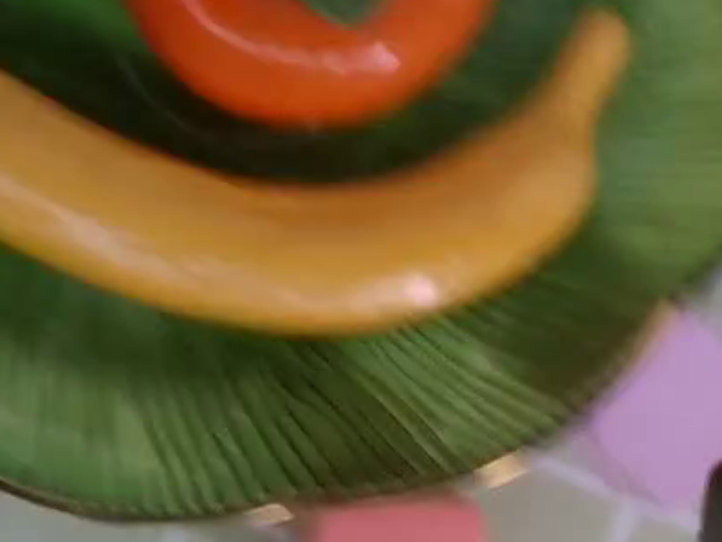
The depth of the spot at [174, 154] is 379 millimetres.
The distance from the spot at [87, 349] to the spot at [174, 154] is 52 millimetres.
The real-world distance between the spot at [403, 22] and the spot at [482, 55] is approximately 59 millimetres.
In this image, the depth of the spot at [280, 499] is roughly 355 millimetres.
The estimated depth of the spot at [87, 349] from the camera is 357 millimetres.
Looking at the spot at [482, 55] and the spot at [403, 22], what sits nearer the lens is the spot at [403, 22].
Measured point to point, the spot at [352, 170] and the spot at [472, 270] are 51 millimetres apart.
